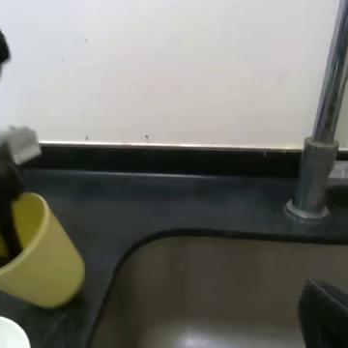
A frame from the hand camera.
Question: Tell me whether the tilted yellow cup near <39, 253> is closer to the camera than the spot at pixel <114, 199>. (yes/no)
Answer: Yes.

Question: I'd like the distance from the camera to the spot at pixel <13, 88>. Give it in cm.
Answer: I'd say 49.0 cm.

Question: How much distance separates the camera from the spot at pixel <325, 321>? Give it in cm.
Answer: Approximately 8.7 cm.

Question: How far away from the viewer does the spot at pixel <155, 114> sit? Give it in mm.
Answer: It's about 498 mm away.

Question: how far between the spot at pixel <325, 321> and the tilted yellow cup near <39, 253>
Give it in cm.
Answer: 21.0 cm or so.

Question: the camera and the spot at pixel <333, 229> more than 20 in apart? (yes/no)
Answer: No.

